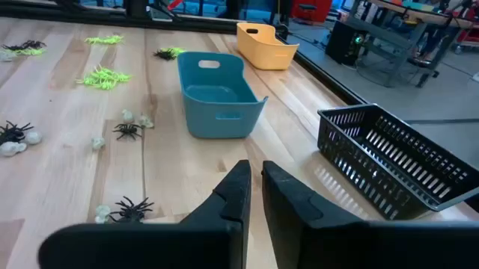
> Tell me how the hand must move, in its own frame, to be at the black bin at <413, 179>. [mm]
Right: 236 mm, down: 125 mm, forward: 198 mm.
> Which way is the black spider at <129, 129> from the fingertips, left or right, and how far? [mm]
Left: 166 mm.
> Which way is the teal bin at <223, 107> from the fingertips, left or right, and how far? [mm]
Left: 29 mm.
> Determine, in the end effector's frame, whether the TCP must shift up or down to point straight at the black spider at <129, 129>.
Down.
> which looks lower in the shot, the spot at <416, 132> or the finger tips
The finger tips.
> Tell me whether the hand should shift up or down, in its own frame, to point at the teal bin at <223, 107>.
Down.
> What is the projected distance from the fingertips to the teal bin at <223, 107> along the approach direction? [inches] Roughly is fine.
8 in.
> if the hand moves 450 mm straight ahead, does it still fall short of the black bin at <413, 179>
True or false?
False.
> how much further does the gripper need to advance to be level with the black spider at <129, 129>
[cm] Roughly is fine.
23 cm.
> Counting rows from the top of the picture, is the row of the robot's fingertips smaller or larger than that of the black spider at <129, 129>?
Larger.
